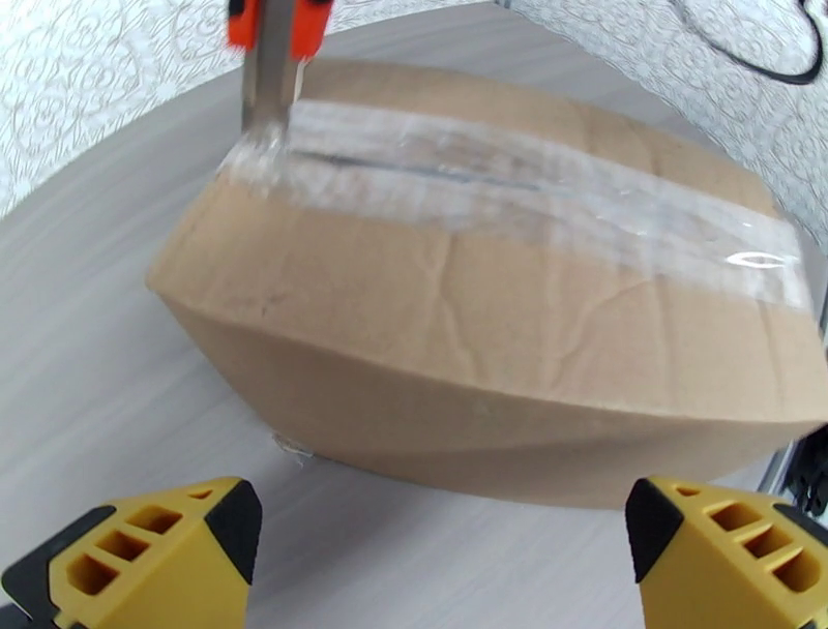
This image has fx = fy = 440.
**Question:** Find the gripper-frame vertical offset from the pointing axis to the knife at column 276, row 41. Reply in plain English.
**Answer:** In gripper coordinates, the vertical correction needed to align with the knife at column 276, row 41 is 10.3 cm up.

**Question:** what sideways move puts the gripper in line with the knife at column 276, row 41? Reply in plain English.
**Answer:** The horizontal offset in the image from the tool tip to the knife at column 276, row 41 is 4.6 cm left.

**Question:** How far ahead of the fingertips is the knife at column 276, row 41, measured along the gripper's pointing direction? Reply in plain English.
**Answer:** The axial distance from the jaws to the knife at column 276, row 41 is 6.5 cm.

